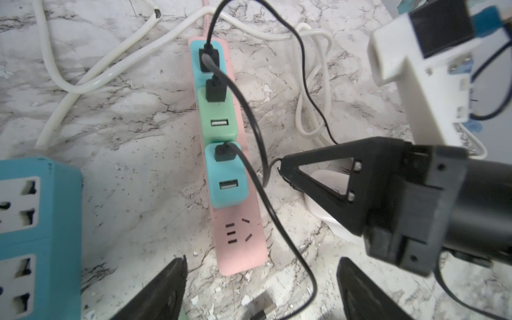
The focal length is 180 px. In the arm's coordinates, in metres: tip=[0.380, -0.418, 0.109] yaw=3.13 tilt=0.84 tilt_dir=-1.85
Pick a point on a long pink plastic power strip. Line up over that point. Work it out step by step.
Long pink plastic power strip: at (238, 249)
Spot straight below the gripper: (237, 251)
Offset right in the picture ~ 0.000 m
Offset up in the picture ~ 0.001 m
Picture right, in the arm's axes = (cos(yaw), sin(yaw)) = (cos(3.13), sin(3.13)) = (-1.000, 0.012)
Picture up, in the arm's axes = (-sin(yaw), cos(yaw)) = (-0.012, -1.000)
Move = offset right * picture right + offset up * picture up = 0.000 * (-1.000, 0.012) + 0.001 * (-0.012, -1.000) = (0.000, -0.001) m
Target = tip + move = (0.380, -0.418) + (0.000, -0.001) = (0.380, -0.419) m
Length of the move = sqrt(0.000**2 + (-0.001)**2) = 0.001 m
Already lined up (within 0.02 m)? 0.001 < 0.02, so yes
